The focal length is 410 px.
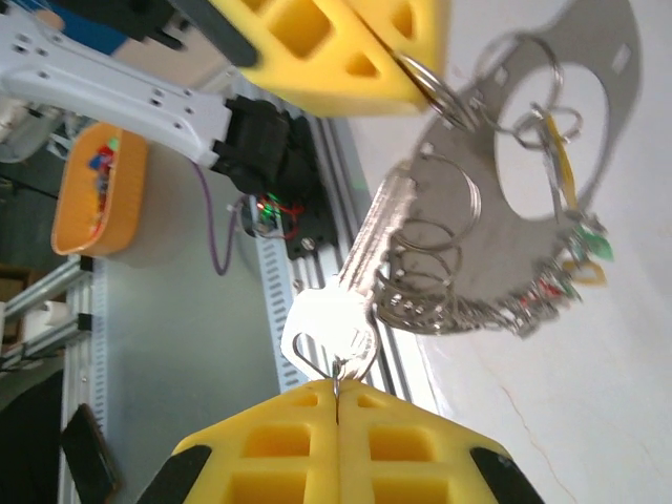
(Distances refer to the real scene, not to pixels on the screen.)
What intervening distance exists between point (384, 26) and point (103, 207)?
821 mm

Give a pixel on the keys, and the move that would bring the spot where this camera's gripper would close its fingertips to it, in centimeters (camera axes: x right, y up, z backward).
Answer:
[334,316], offset (-0.1, 1.8, -0.6)

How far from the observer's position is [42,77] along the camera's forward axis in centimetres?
33.9

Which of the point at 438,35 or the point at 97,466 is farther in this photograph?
the point at 97,466

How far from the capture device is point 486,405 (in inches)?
14.28

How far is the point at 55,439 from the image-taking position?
0.686 m

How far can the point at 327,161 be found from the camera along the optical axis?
53.0cm

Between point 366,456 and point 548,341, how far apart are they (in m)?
0.343

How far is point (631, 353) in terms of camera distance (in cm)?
31.9

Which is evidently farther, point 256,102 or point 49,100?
point 256,102

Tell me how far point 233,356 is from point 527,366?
13.62 inches

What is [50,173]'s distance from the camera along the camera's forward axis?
2779mm

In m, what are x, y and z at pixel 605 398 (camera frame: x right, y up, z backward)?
(0.213, -0.115, -0.320)

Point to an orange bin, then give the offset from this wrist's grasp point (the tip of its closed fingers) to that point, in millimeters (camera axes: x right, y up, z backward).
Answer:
[100, 193], offset (-446, 144, -685)

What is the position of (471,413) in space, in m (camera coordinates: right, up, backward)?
(0.124, -0.144, -0.368)

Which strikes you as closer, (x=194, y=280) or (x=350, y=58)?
(x=350, y=58)

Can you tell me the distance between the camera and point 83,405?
0.655m

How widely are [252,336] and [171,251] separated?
226 mm

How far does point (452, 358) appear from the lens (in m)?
0.389
